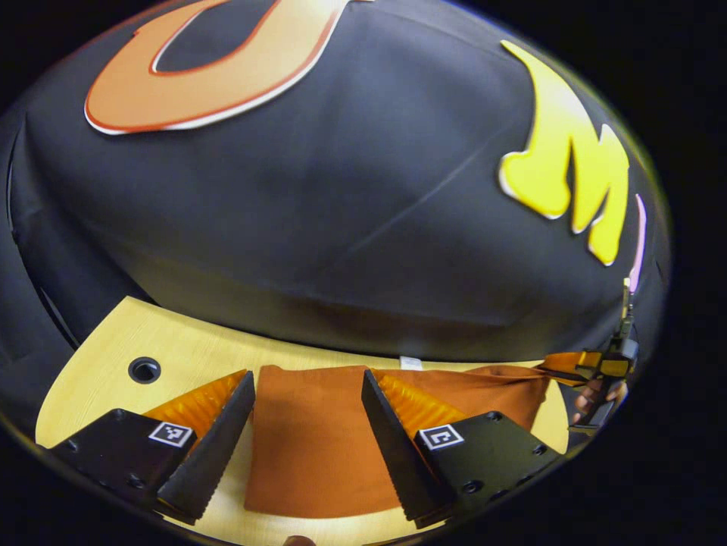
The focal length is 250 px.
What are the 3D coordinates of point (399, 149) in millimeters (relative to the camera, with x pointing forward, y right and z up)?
(127, 25, 83)

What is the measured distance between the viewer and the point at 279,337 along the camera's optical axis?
0.310 m

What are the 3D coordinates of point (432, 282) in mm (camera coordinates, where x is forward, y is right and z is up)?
(215, 63, -9)

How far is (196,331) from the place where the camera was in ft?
0.932

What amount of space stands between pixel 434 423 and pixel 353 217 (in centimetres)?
14.9

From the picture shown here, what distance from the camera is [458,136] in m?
0.119

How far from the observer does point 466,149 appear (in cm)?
12.6

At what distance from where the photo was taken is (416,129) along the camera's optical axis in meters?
0.117

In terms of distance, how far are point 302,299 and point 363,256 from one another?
8.6 cm

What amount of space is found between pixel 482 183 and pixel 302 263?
0.158 meters

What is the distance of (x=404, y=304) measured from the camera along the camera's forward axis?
23.7cm

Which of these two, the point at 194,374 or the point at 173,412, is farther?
the point at 194,374

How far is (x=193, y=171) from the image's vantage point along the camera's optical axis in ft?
0.409

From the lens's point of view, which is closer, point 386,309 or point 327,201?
point 327,201

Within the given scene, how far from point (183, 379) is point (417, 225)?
0.331 m

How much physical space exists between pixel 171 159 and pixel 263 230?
0.099m

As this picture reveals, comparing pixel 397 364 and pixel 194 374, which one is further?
pixel 397 364

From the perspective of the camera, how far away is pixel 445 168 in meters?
0.137

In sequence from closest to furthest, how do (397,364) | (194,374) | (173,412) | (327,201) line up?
(173,412), (327,201), (194,374), (397,364)

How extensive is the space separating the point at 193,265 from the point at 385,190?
196 millimetres

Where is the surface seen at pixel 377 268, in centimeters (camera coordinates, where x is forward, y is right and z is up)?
(20.1, 1.2, 0.5)

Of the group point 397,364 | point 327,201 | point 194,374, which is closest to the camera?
point 327,201

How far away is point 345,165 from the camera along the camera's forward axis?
5.32 inches
